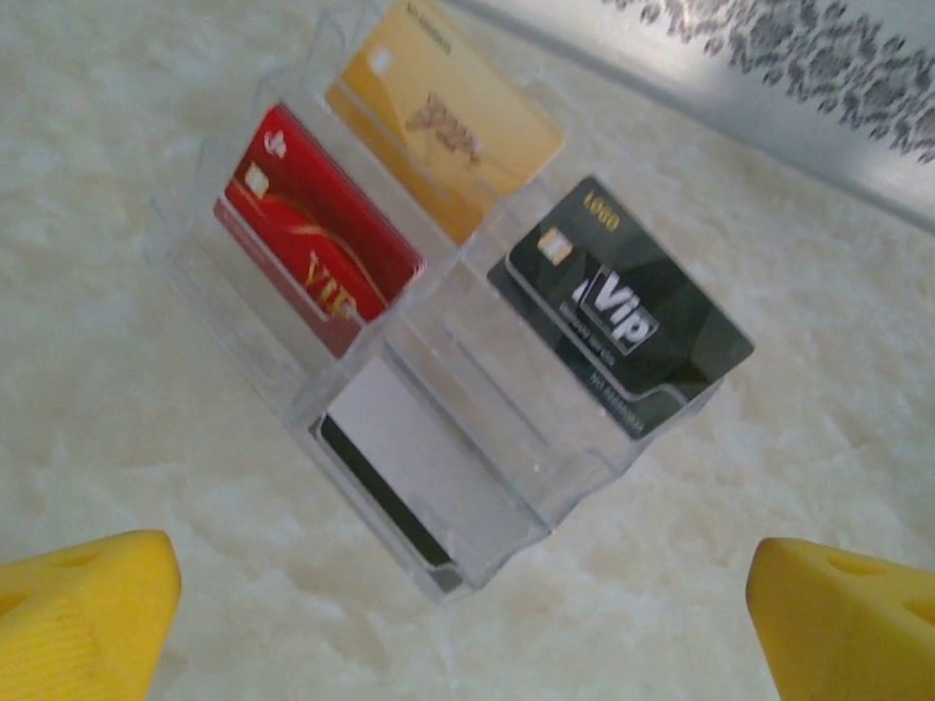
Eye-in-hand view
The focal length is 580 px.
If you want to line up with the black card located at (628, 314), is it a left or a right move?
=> Right
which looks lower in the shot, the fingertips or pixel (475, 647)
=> Pixel (475, 647)
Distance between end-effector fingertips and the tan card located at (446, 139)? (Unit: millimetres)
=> 169 mm
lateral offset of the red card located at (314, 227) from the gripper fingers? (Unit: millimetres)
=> Left 56 mm
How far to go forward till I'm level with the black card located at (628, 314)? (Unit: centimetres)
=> 12.3 cm
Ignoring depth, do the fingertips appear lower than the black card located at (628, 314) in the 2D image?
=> Yes
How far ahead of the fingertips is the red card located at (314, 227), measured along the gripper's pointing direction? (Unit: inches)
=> 5.8 in
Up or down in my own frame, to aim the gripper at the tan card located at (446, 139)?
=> Up
